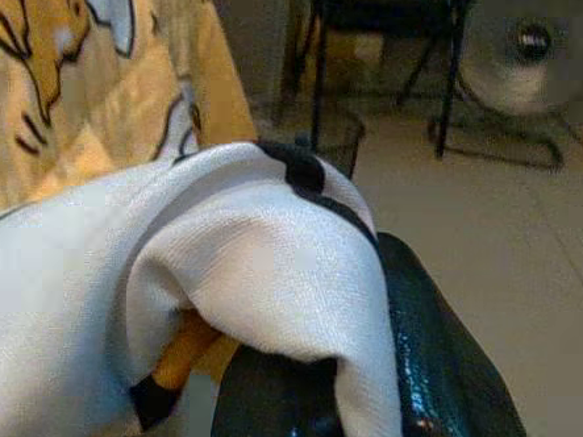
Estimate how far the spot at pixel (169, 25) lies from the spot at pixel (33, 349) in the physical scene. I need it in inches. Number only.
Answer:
24.3
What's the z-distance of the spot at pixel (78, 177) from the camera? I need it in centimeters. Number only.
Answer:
40.8
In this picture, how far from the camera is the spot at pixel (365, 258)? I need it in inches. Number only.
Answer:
2.6
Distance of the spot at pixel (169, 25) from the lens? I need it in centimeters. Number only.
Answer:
63.6
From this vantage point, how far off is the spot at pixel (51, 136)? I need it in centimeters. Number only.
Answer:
38.6
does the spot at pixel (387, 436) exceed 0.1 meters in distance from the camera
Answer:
No.
